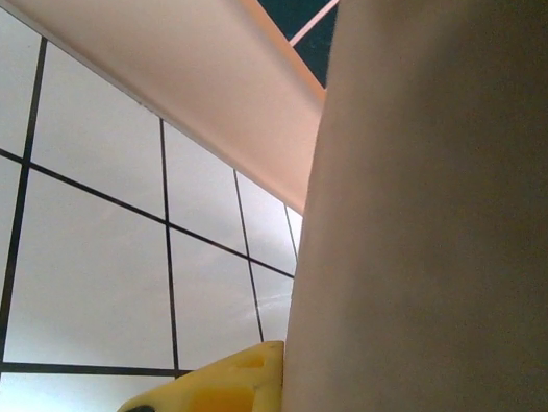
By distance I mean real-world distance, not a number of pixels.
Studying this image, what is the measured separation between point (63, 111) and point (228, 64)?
0.14 metres

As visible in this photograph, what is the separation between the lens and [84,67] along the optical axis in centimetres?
28.3

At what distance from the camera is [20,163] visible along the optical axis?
0.686ft

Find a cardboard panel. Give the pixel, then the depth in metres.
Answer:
(471, 228), 0.046 metres

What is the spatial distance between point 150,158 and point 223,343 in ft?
0.47

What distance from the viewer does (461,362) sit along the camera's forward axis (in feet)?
0.15

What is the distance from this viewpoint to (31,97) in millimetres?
232

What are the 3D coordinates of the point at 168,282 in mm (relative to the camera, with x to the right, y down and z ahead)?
(-68, 49, 266)

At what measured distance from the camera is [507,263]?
43mm

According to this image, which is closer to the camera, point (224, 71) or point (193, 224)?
point (193, 224)

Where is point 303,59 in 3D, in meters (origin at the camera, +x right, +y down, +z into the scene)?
(0.026, -0.127, 0.358)

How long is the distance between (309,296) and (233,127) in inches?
13.96

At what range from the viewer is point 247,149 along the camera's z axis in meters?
0.44

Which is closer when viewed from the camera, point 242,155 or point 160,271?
point 160,271

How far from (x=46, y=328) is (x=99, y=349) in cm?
2.9

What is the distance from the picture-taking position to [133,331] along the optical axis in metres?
0.23

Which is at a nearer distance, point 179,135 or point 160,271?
point 160,271

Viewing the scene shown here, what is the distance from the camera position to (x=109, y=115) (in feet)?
0.93
